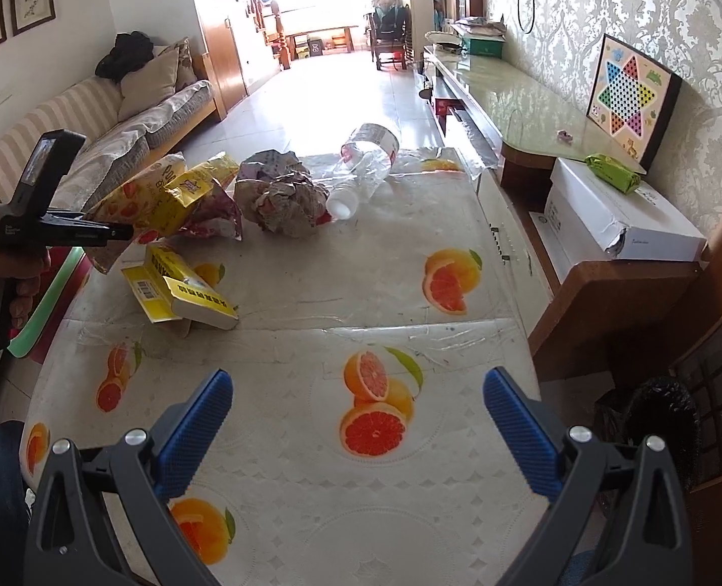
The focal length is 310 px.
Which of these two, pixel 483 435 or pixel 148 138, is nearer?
pixel 483 435

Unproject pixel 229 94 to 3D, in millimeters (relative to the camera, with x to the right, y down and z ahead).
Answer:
(-1097, -1647, 2025)

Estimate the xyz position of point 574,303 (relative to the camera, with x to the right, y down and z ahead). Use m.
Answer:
(0.307, 0.018, 0.370)

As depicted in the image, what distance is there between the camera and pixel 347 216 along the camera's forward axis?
0.315 meters

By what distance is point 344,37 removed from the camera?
3.436 metres

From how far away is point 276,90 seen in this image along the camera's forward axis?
7.655 feet

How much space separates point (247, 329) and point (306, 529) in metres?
0.163

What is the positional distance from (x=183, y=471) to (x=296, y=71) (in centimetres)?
383.9

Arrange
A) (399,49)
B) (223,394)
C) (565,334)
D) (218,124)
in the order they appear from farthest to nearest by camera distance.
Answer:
(399,49) > (218,124) > (565,334) > (223,394)

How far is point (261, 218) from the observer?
0.995ft

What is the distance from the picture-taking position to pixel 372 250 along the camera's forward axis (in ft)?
0.941

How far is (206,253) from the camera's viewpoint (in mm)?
311

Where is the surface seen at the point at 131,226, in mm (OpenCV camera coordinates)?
(-257, -72, 272)

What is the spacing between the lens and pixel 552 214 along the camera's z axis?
52.5 cm

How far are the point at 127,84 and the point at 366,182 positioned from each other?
7.396ft

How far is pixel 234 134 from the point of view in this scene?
1.711m

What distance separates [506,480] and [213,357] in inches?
9.24

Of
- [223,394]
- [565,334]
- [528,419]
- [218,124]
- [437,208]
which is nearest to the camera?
[528,419]

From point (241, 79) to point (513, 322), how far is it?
303.3 cm

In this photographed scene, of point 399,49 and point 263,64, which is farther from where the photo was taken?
point 263,64

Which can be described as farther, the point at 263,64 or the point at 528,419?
the point at 263,64

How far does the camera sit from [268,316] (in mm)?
252

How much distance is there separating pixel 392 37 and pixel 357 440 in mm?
3273
